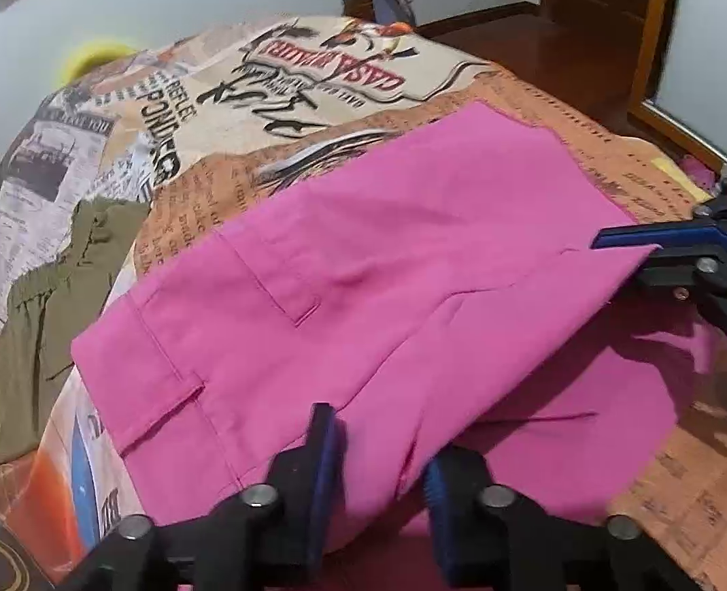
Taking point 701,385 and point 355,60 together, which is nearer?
point 701,385

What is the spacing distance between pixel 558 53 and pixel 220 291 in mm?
1977

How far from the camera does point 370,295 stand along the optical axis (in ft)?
0.579

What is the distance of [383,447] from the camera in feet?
0.354

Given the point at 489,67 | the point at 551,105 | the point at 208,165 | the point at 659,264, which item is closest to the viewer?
the point at 659,264

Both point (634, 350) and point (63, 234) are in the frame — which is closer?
point (634, 350)

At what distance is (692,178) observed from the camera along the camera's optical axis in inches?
36.54

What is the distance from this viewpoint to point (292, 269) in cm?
17.8

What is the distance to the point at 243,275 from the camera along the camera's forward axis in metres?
0.177

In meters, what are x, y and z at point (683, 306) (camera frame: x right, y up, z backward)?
(0.144, -0.004, -0.149)

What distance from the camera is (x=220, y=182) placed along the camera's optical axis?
297 mm

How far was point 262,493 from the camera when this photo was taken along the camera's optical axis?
0.250 ft

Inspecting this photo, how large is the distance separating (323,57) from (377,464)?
1.641 feet

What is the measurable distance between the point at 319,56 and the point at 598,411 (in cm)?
50.5

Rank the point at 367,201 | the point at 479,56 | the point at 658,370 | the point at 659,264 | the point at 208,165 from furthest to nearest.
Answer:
1. the point at 479,56
2. the point at 208,165
3. the point at 367,201
4. the point at 658,370
5. the point at 659,264

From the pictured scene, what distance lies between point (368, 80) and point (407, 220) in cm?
30.4

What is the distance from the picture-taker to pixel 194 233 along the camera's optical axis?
0.268 m

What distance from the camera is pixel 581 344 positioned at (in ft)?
0.484

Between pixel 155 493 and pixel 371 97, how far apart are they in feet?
1.323

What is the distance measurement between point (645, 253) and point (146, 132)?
1.806 feet

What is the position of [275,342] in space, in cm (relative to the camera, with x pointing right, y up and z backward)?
(-3.5, -1.8, -16.4)

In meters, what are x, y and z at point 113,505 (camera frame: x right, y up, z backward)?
(-0.123, -0.100, -0.158)

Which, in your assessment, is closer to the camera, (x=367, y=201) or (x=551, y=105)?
(x=367, y=201)
